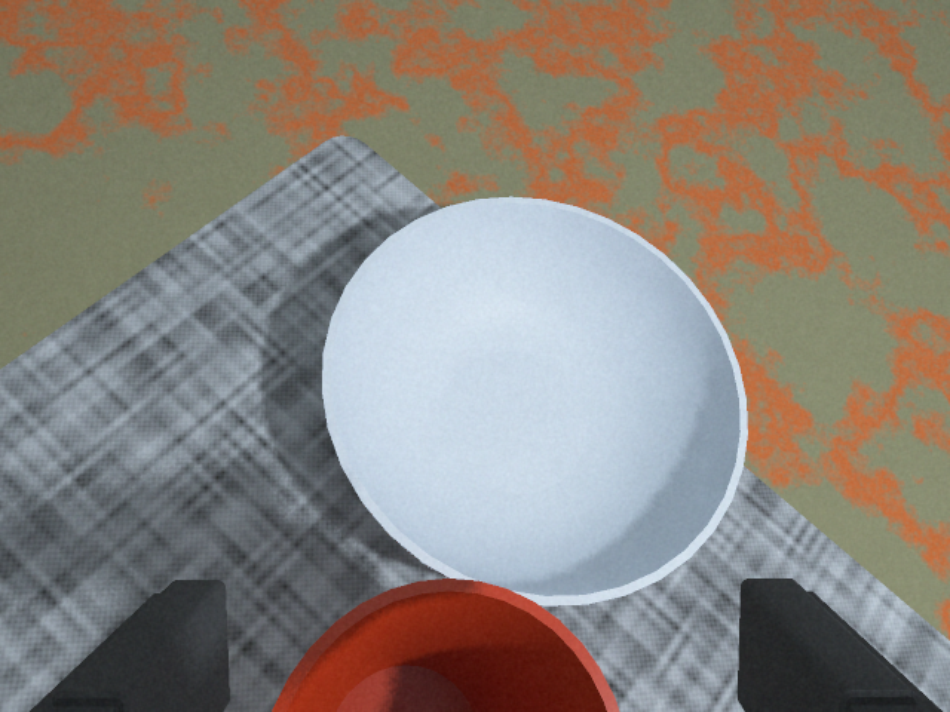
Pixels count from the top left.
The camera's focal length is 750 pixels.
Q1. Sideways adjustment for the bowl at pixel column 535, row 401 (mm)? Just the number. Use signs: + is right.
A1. 23

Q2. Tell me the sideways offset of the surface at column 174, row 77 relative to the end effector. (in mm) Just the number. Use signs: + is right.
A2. -146

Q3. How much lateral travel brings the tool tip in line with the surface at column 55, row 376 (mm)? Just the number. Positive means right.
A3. -164

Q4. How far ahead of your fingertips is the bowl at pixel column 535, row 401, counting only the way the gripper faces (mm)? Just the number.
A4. 204

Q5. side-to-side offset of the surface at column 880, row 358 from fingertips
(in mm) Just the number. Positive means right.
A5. 196

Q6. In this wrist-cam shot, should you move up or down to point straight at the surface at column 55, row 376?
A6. up

